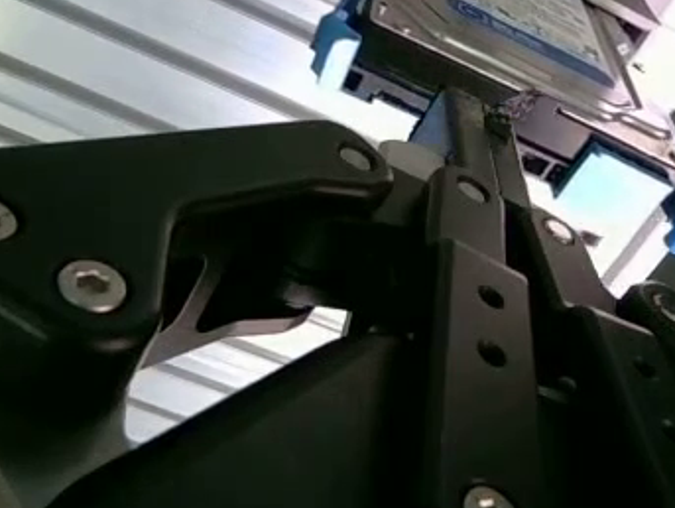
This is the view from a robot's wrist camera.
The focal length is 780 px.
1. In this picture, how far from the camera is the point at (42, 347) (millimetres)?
71 mm
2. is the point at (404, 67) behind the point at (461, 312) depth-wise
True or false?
true
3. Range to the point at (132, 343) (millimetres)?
74 mm
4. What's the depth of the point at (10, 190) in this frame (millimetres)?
82 mm
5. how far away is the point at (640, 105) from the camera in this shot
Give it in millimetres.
225 mm
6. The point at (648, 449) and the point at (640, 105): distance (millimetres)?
171 mm
